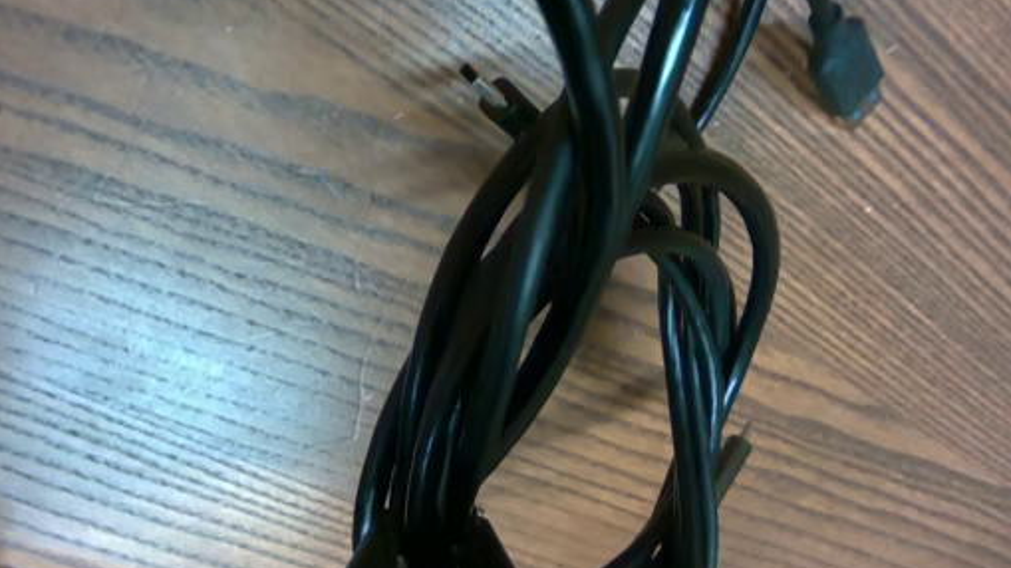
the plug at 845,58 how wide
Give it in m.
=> I'd say 0.018 meters.
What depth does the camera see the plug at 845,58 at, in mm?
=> Roughly 168 millimeters from the viewpoint.
